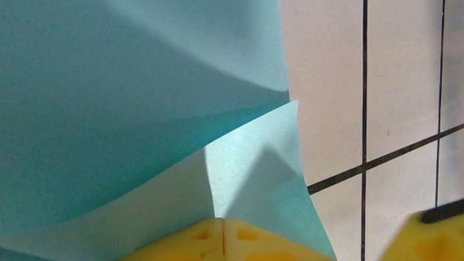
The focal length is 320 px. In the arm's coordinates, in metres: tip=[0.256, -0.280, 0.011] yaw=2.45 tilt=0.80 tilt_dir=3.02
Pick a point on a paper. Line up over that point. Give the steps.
Paper: pixel (244, 177)
Spot straight below the gripper: (215, 233)
Offset right in the image ≈ 0.011 m
Offset up in the image ≈ 0.015 m
Image right, in the arm's axes = (cos(yaw), sin(yaw)) = (cos(2.45), sin(2.45)) = (-0.770, 0.638)
Image up, in the arm's axes = (-sin(yaw), cos(yaw)) = (-0.638, -0.770)
Move = offset right × image right + offset up × image up = 0.011 × (-0.770, 0.638) + 0.015 × (-0.638, -0.770) = (-0.018, -0.005) m
New position = tip + move = (0.256, -0.280) + (-0.018, -0.005) = (0.238, -0.285) m
Distance to move = √((-0.018)² + (-0.005)²) = 0.019 m
Already lined up (within 0.02 m)? 0.019 < 0.02, so yes
